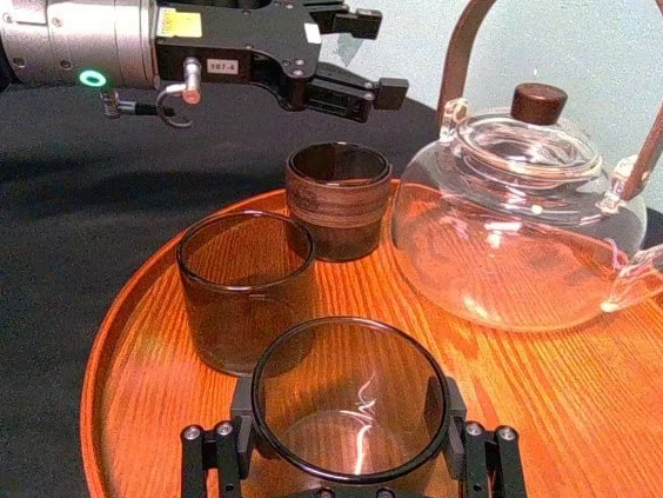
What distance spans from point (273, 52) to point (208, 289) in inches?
6.23

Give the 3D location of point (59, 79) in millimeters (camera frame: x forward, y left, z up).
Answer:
(269, 159, 99)

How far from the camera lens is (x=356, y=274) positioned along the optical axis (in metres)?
0.306

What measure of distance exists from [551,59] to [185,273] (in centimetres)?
43.0

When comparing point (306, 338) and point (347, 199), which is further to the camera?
point (347, 199)

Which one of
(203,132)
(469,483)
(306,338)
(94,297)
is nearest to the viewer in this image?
(469,483)

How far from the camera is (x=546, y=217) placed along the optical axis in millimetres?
234

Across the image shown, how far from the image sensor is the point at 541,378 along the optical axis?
0.239 metres

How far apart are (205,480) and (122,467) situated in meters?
0.071

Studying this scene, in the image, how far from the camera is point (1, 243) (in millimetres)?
329

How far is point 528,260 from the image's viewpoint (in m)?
0.239

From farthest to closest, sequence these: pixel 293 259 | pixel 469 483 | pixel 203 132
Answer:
pixel 203 132
pixel 293 259
pixel 469 483

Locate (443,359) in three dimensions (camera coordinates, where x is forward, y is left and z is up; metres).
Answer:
(0.247, -0.060, -0.059)

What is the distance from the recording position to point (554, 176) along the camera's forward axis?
0.766 ft

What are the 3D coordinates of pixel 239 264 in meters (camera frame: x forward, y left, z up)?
(0.264, 0.053, -0.009)

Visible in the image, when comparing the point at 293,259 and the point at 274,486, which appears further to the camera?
the point at 293,259

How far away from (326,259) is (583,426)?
0.576 ft

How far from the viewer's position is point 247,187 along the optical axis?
409 mm

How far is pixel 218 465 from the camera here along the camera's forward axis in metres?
0.144

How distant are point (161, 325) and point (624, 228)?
25.2cm

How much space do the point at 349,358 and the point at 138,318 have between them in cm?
13.8

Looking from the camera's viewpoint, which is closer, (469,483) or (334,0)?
(469,483)

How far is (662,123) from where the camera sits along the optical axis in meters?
0.201
